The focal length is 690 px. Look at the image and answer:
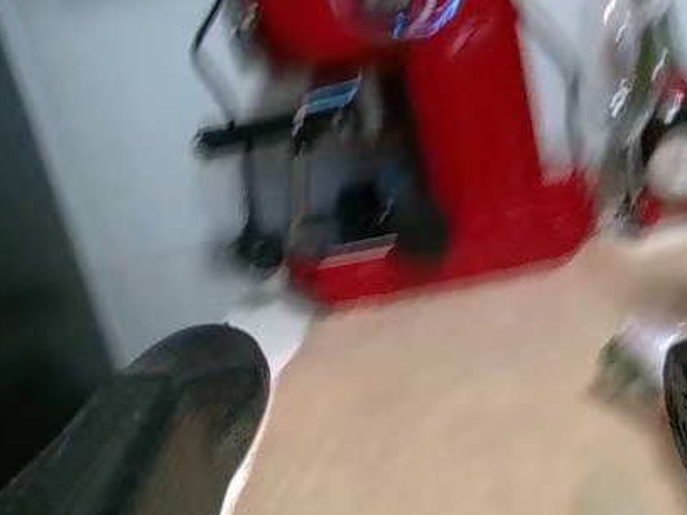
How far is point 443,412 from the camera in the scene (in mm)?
321

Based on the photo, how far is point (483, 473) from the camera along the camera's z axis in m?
0.26

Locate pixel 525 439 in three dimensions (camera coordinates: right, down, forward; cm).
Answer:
(7.6, 7.6, 27.7)

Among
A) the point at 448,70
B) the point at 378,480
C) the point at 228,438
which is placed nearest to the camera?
the point at 228,438

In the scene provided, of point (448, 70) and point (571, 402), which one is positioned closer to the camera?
point (571, 402)

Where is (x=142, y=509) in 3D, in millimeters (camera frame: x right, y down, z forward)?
(-18, 23, 63)

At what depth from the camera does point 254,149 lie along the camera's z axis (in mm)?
620

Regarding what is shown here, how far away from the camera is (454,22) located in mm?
501

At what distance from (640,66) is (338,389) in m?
0.43

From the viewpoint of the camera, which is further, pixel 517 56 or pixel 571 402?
pixel 517 56

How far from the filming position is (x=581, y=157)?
64.8 cm

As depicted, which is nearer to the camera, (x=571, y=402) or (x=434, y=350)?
(x=571, y=402)

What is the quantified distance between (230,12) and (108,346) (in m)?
0.38

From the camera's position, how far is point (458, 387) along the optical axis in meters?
0.35

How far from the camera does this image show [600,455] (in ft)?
0.83

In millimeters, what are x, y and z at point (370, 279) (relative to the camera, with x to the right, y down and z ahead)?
(21, 17, 532)

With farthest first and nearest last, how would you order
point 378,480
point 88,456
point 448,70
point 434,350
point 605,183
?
point 605,183 > point 448,70 > point 434,350 > point 378,480 > point 88,456

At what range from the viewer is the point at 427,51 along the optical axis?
0.51 m

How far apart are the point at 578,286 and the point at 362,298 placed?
0.16 metres

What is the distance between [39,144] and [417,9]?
421 millimetres

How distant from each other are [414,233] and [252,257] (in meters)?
0.16

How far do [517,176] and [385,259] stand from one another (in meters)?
0.12

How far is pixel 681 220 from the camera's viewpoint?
551mm
